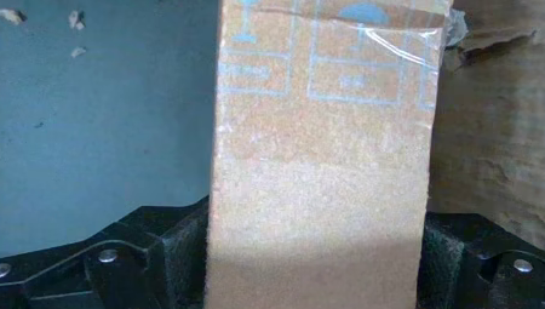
**What depth would a depth sensor at the camera report for the point at (233, 41) in centimetres?**
~12.0 centimeters.

**What's the depth of the point at (367, 127) in this frame in centimetres?**
~12.4 centimeters.

**Measure the point at (233, 41) to the point at (367, 127), straight line. (Unit: centimetres)**
~3.7 centimeters.

**How far is it from the point at (187, 267) over to the point at (155, 241) in centimetres?**
~1.6 centimeters.

**depth from camera for the point at (0, 255)
(Unit: centimetres)**
~29.5 centimeters.

**How far from the camera would you say the point at (9, 36) is in centimetres?**
~27.2 centimeters.

